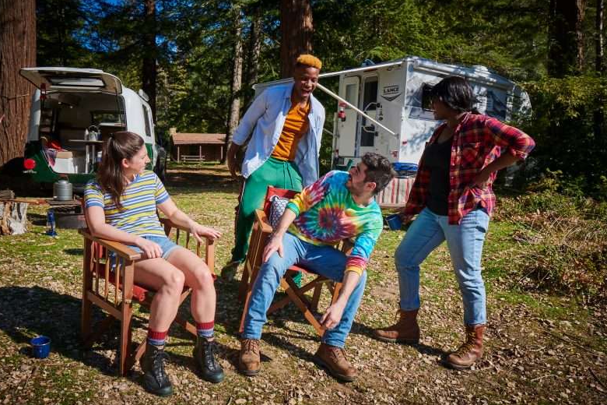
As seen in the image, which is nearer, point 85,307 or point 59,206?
point 85,307

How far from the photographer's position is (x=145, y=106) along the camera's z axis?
900 cm

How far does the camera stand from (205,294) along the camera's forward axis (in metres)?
2.61

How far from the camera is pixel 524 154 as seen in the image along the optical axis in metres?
2.63

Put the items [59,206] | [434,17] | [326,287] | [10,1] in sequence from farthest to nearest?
[434,17] → [10,1] → [59,206] → [326,287]

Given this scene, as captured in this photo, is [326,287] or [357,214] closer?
[357,214]

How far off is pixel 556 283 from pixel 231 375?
3.32 meters

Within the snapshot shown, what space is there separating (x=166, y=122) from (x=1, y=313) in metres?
23.6

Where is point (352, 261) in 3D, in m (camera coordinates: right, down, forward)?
(0.28, 0.33, 2.71)

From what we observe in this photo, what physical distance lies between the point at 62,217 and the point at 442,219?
182 inches

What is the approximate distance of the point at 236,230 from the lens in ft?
12.7

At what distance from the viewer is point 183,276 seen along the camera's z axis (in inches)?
98.9

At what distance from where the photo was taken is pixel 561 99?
8.33 m

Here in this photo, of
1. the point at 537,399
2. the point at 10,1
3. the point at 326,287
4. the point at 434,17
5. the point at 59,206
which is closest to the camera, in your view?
the point at 537,399

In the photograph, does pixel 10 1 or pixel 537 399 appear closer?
pixel 537 399

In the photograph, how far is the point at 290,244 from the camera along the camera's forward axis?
297 centimetres

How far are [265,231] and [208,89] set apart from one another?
60.1ft

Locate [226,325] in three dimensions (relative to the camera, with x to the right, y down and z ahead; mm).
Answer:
(-539, 862, 3347)

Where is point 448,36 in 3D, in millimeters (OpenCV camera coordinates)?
(4309, -4910, 14182)

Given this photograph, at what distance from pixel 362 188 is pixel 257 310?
93 cm

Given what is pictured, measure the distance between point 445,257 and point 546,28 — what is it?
7794mm

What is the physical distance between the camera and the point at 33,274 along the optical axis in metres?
3.97

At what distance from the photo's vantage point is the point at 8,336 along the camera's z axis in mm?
2854
